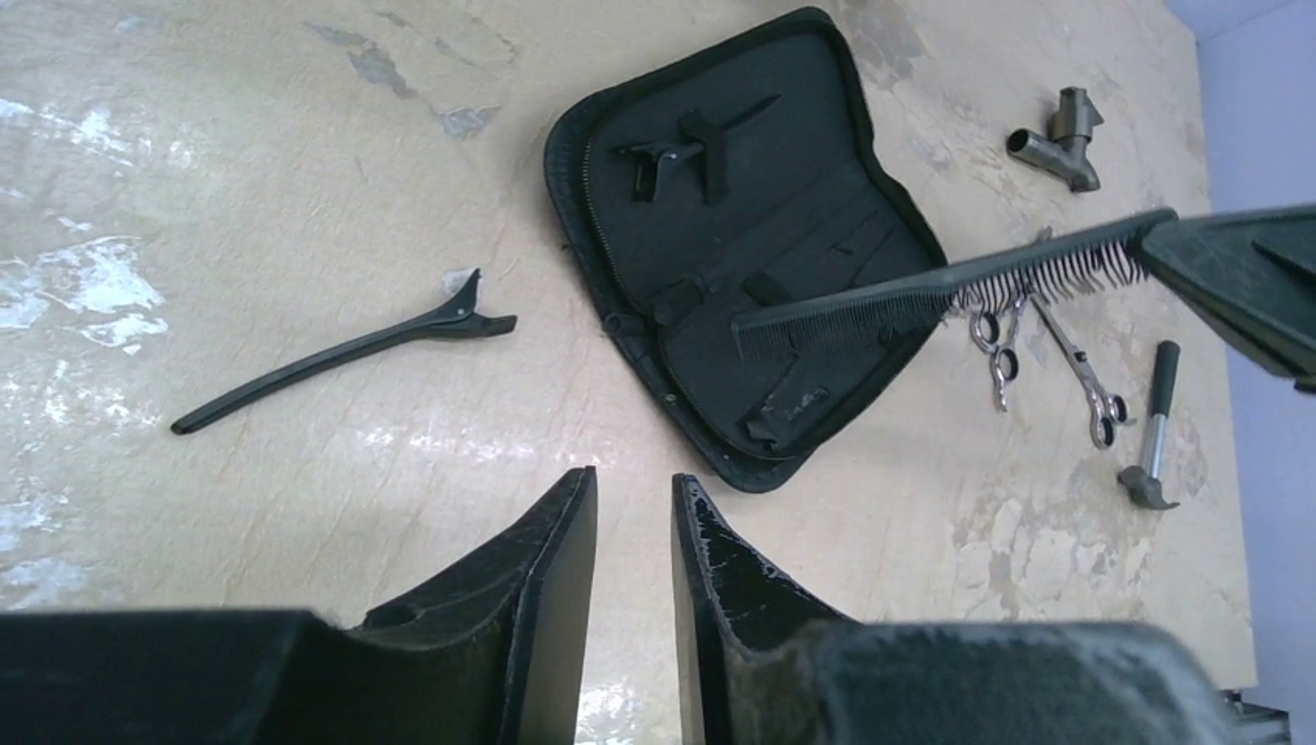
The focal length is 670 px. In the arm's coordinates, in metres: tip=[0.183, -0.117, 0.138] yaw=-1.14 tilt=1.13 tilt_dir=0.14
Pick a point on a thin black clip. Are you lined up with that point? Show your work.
Thin black clip: at (450, 322)
Spot straight below the gripper: (470, 499)
Gap right in the picture ≈ -0.016 m
Gap up in the picture ≈ 0.063 m
Picture right, in the arm's axes = (cos(yaw), sin(yaw)) = (cos(-1.14), sin(-1.14)) = (0.418, -0.909)
Picture up, in the arm's axes = (-sin(yaw), cos(yaw)) = (0.909, 0.418)
Move = gap right × picture right + gap up × picture up = -0.016 × (0.418, -0.909) + 0.063 × (0.909, 0.418) = (0.051, 0.041) m
Target = tip + move = (0.183, -0.117) + (0.051, 0.041) = (0.234, -0.076) m
Distance to move = √(0.051² + 0.041²) = 0.065 m
Lined up (within 0.02 m)? 0.065 ≥ 0.02, so no
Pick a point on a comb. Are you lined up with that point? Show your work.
Comb: at (1076, 264)
Spot straight below the gripper: (470, 499)
Gap right in the picture ≈ 0.180 m
Gap up in the picture ≈ 0.087 m
Picture right, in the arm's axes = (cos(yaw), sin(yaw)) = (cos(-1.14), sin(-1.14)) = (0.418, -0.909)
Picture up, in the arm's axes = (-sin(yaw), cos(yaw)) = (0.909, 0.418)
Move = gap right × picture right + gap up × picture up = 0.180 × (0.418, -0.909) + 0.087 × (0.909, 0.418) = (0.154, -0.127) m
Target = tip + move = (0.183, -0.117) + (0.154, -0.127) = (0.337, -0.244) m
Distance to move = √(0.154² + (-0.127)²) = 0.200 m
Lined up (within 0.02 m)? 0.200 ≥ 0.02, so no
